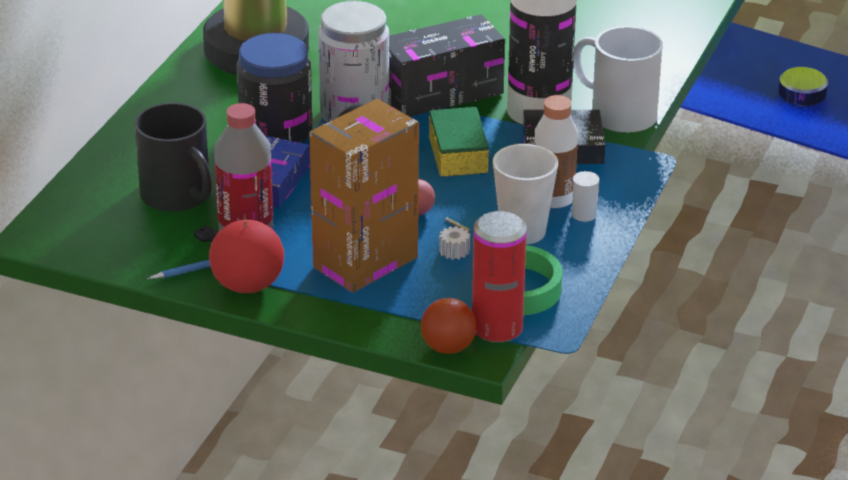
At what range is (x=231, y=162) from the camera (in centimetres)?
258.9

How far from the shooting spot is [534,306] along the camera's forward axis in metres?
2.54

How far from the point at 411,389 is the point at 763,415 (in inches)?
20.73

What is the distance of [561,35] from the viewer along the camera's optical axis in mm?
2778

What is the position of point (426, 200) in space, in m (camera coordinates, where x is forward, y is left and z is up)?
(2.671, -0.003, 0.043)

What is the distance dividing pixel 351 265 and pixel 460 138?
0.27 m

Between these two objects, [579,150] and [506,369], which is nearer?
[506,369]

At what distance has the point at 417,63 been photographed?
2821 millimetres

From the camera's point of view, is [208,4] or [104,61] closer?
[104,61]

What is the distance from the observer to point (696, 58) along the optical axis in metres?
2.98

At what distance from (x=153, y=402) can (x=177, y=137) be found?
70.7 cm

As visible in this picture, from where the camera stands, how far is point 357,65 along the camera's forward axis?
2776 mm

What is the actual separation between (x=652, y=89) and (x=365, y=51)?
13.31 inches

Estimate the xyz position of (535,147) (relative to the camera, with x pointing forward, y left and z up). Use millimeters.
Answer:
(2642, -121, 101)

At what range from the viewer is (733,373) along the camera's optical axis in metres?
3.69

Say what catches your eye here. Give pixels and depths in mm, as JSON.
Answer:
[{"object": "jar", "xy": [352, 57], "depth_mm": 2769}, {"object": "mug", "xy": [172, 157], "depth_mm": 2658}]

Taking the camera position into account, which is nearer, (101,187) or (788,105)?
(101,187)

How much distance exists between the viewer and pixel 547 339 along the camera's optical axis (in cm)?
251.2
